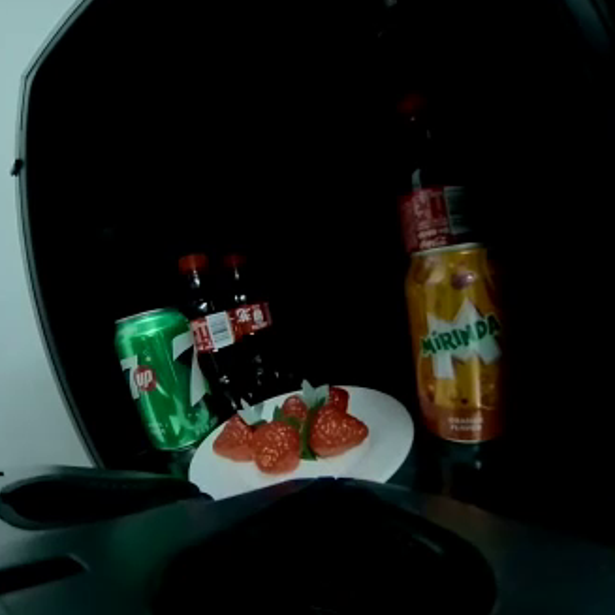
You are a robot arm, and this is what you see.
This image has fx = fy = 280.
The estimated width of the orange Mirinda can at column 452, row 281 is 0.046 m.
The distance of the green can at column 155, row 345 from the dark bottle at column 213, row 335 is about 0.063 m.
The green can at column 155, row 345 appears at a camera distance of 0.186 m.
